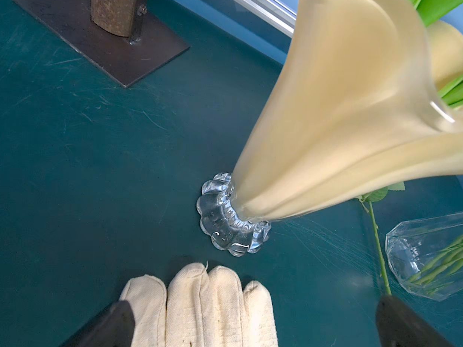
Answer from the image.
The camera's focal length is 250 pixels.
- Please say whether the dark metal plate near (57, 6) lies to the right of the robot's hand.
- No.
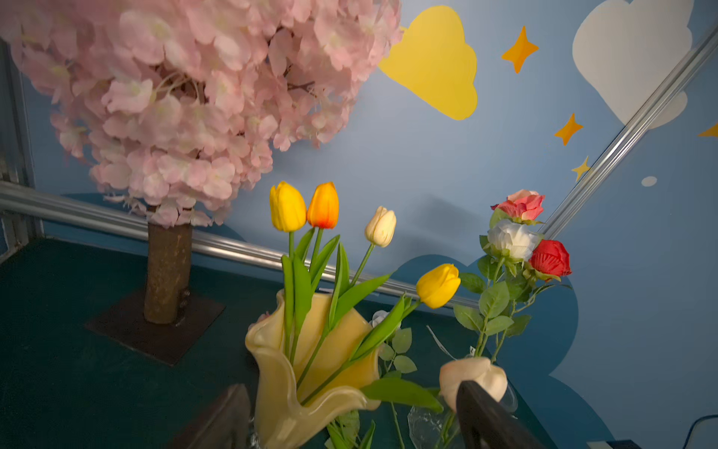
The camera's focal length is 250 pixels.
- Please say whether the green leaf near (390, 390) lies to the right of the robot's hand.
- Yes.
